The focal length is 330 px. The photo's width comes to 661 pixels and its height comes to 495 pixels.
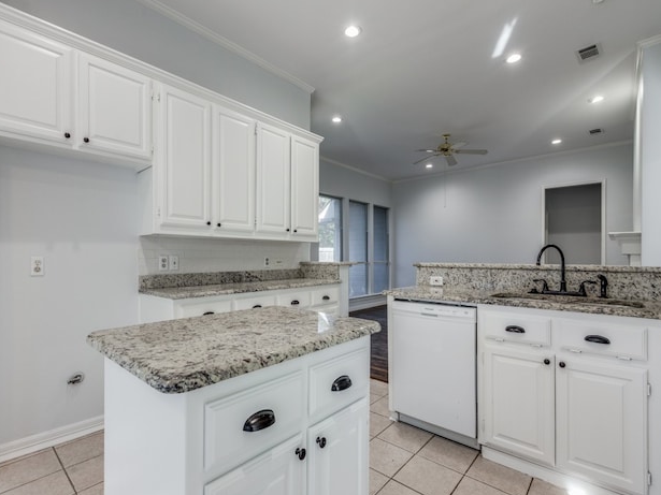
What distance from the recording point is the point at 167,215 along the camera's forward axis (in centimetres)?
231

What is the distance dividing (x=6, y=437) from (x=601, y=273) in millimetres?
3614

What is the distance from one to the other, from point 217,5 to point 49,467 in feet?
10.4

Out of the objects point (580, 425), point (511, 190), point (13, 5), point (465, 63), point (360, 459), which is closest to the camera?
point (360, 459)

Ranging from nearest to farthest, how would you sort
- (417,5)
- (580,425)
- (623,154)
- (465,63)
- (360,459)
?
(360,459) → (580,425) → (417,5) → (465,63) → (623,154)

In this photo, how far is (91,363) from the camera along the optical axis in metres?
2.20

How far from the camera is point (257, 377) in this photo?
0.78 metres

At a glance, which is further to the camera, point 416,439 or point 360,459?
point 416,439

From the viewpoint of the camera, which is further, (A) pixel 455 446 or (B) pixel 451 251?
(B) pixel 451 251

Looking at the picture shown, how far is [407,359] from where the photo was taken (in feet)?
7.14

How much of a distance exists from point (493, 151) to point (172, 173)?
5.39 m

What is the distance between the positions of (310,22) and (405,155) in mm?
3698

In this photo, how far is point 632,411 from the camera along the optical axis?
4.83 feet

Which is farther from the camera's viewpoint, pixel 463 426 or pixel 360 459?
pixel 463 426

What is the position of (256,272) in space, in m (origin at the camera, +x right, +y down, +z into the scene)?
(-0.74, 0.25, 3.27)

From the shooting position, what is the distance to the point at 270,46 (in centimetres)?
295

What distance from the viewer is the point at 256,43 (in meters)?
2.92

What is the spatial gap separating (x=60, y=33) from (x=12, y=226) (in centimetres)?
113

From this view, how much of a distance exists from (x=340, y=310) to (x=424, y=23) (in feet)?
8.83

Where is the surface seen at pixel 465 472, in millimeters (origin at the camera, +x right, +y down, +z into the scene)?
(739, 1232, 1778)

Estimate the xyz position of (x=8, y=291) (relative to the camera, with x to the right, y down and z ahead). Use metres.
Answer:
(-1.87, 0.26, 1.90)

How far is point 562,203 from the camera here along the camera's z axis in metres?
6.18

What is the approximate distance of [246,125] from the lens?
9.26 ft
